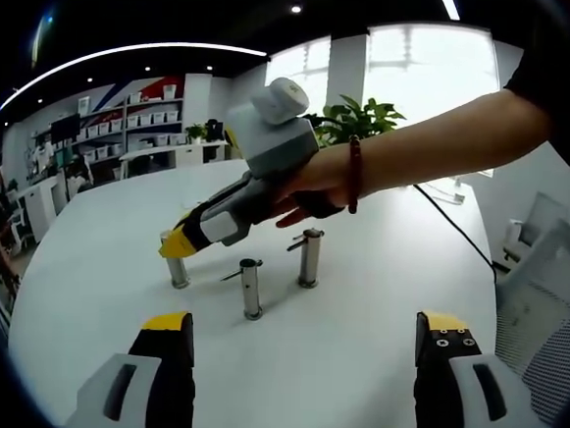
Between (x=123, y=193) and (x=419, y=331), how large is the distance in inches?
31.02

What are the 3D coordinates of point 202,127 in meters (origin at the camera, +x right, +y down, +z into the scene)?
(-1.392, -1.456, 3.071)

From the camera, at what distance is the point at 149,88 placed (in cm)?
370.0

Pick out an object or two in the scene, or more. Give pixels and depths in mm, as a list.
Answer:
- potted plant (356, 118): 790 mm

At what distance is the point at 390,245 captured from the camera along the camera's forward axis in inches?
12.49

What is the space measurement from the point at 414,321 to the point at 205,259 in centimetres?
26.9

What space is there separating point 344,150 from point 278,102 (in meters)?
0.070

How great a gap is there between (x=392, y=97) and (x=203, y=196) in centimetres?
259.6

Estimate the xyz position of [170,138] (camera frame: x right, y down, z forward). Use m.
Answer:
(-2.867, -1.879, 4.354)

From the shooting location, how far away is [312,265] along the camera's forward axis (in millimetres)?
217

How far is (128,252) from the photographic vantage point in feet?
0.843

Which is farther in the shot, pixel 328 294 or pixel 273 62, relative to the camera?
pixel 273 62

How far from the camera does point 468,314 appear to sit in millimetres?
156

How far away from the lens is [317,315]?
18.6 centimetres

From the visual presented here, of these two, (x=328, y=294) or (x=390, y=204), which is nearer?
(x=328, y=294)

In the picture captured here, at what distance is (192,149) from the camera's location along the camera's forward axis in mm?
2636

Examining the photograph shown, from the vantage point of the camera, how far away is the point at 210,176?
732mm

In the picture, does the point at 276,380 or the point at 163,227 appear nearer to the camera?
the point at 276,380
